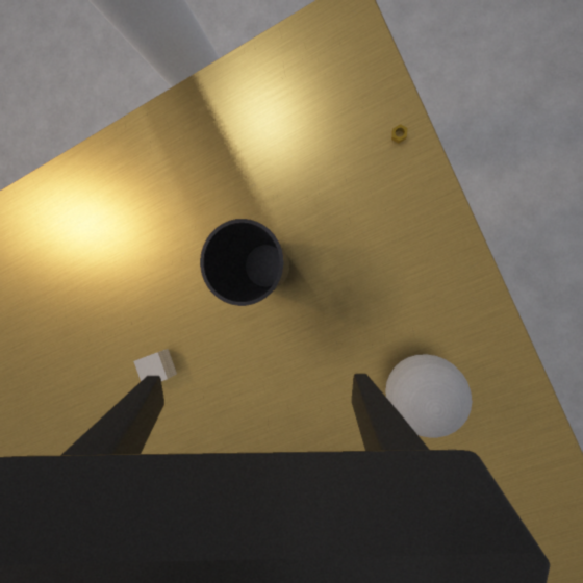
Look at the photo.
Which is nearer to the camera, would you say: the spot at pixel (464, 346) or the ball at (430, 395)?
ball at (430, 395)
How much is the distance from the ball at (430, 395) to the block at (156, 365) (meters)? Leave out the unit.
0.259
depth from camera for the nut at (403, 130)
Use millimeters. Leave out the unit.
305
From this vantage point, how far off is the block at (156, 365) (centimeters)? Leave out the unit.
34.2
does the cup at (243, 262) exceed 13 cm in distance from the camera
yes
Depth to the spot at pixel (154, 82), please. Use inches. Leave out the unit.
44.4
